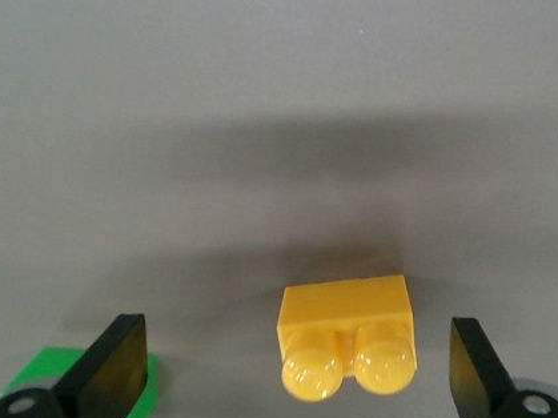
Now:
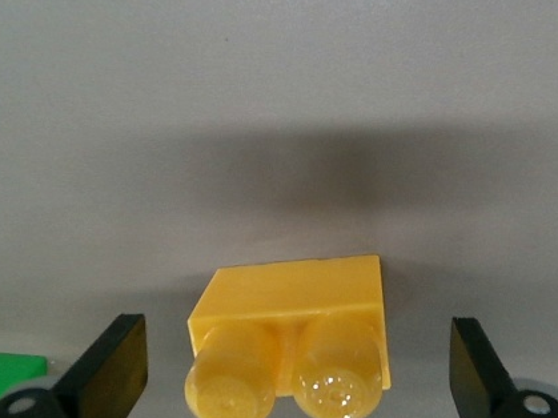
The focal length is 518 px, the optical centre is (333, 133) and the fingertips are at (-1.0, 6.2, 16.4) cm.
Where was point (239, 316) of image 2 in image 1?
[309, 323]
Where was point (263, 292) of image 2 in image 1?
[323, 304]
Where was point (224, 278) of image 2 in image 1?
[293, 295]
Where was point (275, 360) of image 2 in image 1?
[339, 352]
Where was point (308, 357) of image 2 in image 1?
[361, 350]
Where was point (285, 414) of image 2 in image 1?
[350, 388]
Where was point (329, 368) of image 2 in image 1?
[379, 357]
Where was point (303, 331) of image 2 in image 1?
[356, 332]
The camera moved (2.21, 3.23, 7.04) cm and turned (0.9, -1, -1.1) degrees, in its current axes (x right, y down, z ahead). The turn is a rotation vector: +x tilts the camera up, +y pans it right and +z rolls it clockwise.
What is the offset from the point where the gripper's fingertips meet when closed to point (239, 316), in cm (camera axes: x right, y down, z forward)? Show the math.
Same point in image 1: (309, 323)
Lens distortion: small
With the camera's turn undone = (309, 323) rotated by (-0.9, 1, 1.1) degrees = (314, 332)
Parallax in x = 314 - 239 = 75 px
Pixels from centre = 314 - 333 = -19 px
Depth = (focal length * move right - pixels from centre * move ahead) / parallax = (518 * 2.21 - (-19) * 7.04) / 75 = (1144.78 - (-133.76)) / 75 = 1278.54 / 75 = 17.0 cm
Right of the camera = (x - centre x) * depth / focal length = (239 - 333) * 17.0 / 518 = -3.1 cm
Down from the camera = (y - centre y) * depth / focal length = (316 - 133) * 17.0 / 518 = 6.0 cm
Offset = (right, down, depth) - fingertips = (-3.1, 6.0, 17.0) - (-1.0, 6.2, 16.4) = (-2.1, -0.2, 0.6) cm
Between the fingers? maybe
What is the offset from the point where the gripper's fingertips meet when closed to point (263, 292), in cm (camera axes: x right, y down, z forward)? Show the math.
Same point in image 1: (323, 304)
Lens distortion: small
With the camera's turn undone = (323, 304) rotated by (-0.9, 1, 1.1) degrees = (329, 313)
Parallax in x = 329 - 263 = 66 px
Pixels from centre = 329 - 333 = -4 px
Depth = (focal length * move right - pixels from centre * move ahead) / parallax = (518 * 2.21 - (-4) * 7.04) / 66 = (1144.78 - (-28.16)) / 66 = 1172.94 / 66 = 17.8 cm
Right of the camera = (x - centre x) * depth / focal length = (263 - 333) * 17.8 / 518 = -2.4 cm
Down from the camera = (y - centre y) * depth / focal length = (292 - 133) * 17.8 / 518 = 5.5 cm
Offset = (right, down, depth) - fingertips = (-2.4, 5.5, 17.8) - (-1.0, 6.2, 16.4) = (-1.4, -0.7, 1.4) cm
Between the fingers? maybe
